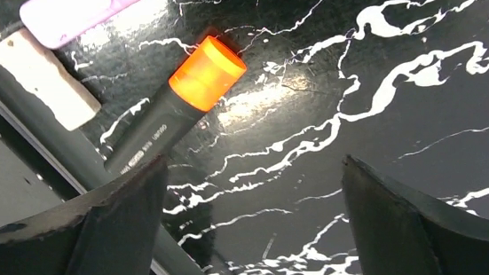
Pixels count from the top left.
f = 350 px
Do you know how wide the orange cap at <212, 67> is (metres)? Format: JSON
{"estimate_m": 0.035}
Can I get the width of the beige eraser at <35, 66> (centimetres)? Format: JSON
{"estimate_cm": 2.2}
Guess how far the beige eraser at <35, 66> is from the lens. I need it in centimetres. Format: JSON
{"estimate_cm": 17.3}
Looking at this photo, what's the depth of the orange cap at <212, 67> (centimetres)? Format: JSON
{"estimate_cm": 17.4}
